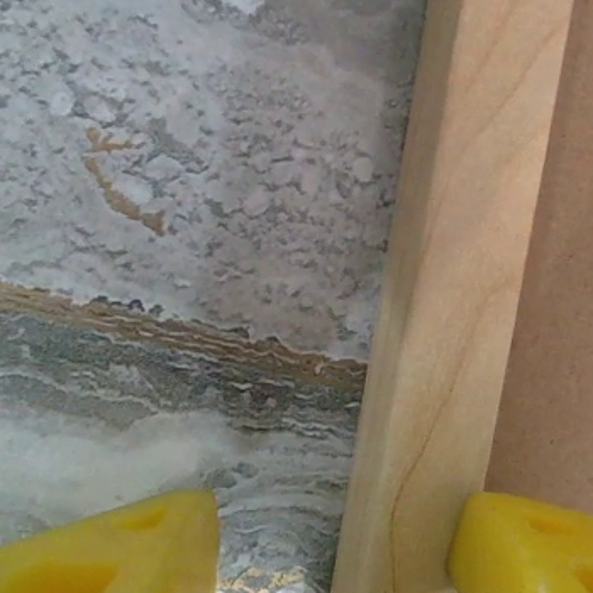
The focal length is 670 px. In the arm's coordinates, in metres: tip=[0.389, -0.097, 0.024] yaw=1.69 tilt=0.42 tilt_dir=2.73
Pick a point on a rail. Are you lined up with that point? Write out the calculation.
Rail: at (465, 207)
Spot straight below the gripper: (346, 525)
Gap right in the picture ≈ 0.015 m
Gap up in the picture ≈ 0.043 m
Picture right, in the arm's axes = (cos(yaw), sin(yaw)) = (cos(1.69), sin(1.69)) = (-0.119, 0.993)
Picture up, in the arm's axes = (-sin(yaw), cos(yaw)) = (-0.993, -0.119)
Move = gap right × picture right + gap up × picture up = 0.015 × (-0.119, 0.993) + 0.043 × (-0.993, -0.119) = (-0.044, 0.010) m
Target = tip + move = (0.389, -0.097) + (-0.044, 0.010) = (0.345, -0.087) m
Length of the move = √((-0.044)² + 0.010²) = 0.045 m
Lined up (within 0.02 m)? 0.045 ≥ 0.02, so no
